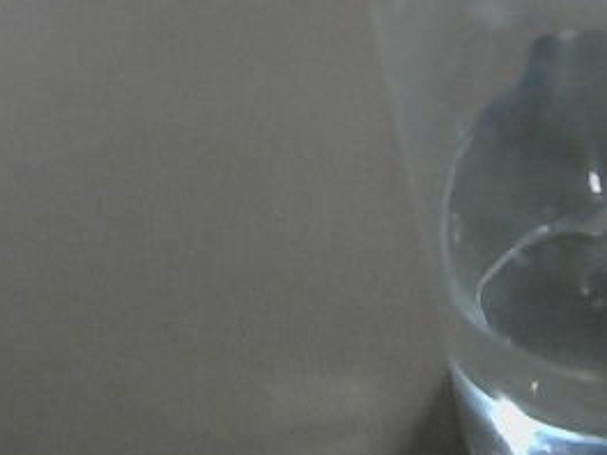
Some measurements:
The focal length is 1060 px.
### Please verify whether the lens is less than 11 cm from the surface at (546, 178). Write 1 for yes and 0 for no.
0

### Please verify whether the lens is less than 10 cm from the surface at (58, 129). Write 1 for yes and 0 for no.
0

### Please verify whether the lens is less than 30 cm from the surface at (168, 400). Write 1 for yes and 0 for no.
1

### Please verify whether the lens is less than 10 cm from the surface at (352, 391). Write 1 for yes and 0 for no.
0

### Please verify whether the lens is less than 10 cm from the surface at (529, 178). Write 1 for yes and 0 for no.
0

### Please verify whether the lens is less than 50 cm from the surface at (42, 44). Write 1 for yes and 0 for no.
1

